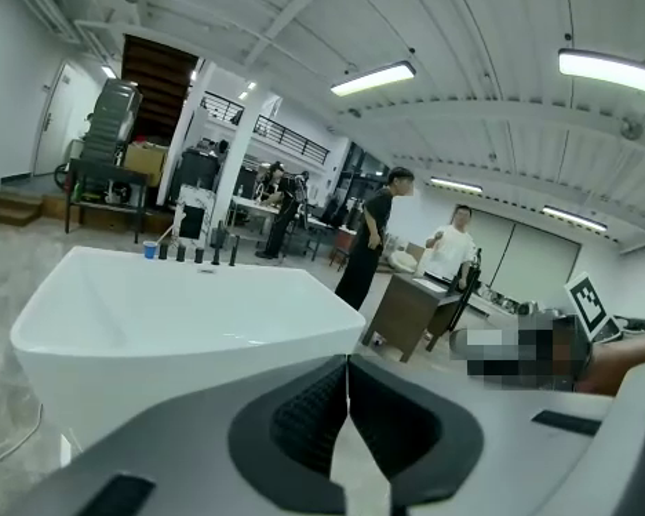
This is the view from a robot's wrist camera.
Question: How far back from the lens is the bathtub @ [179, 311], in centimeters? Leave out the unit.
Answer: 70.9

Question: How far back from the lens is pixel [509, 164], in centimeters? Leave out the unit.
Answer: 244.7

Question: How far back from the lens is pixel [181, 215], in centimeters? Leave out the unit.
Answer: 229.5

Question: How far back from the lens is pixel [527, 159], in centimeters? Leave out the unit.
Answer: 202.6

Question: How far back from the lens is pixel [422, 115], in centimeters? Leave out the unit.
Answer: 216.8

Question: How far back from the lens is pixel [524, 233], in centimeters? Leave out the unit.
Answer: 346.2

